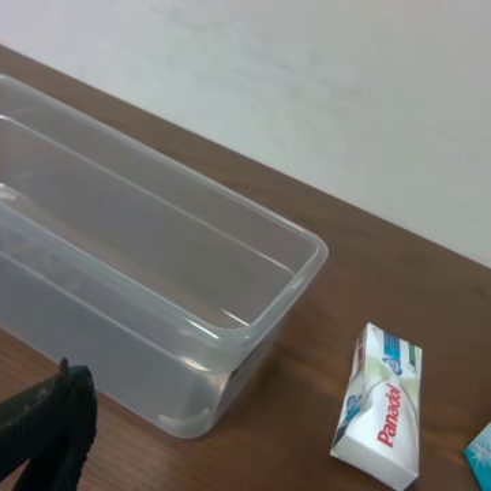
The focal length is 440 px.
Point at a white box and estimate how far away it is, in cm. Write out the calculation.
Pixel: (381, 404)
Opposite edges: (345, 397), (420, 415)
Apparent span = √((420 - 345)² + (415 - 397)²) = 77 px
True span ≈ 5.1 cm
Depth = focal length × true span / apparent span = 440 × 5.1 / 77 = 29.1 cm
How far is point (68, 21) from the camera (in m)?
0.654
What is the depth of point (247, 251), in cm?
33.3
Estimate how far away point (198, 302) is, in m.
0.361
